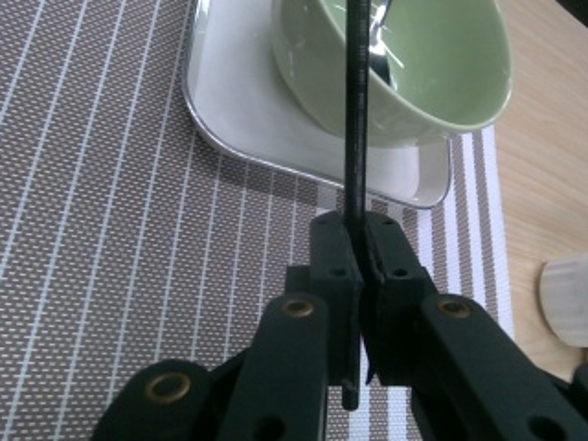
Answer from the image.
Question: Pixel (129,103) vs pixel (272,309): is the first one nearer the camera?
Answer: No

Question: Pixel (480,199) vs pixel (329,122): is the first one nearer the camera?
Answer: No

Question: Pixel (344,423) vs pixel (195,366): is the first one nearer the camera?
Answer: No

Question: Next, the distance between pixel (129,103) and pixel (329,122).
Answer: Roughly 8.4 centimeters

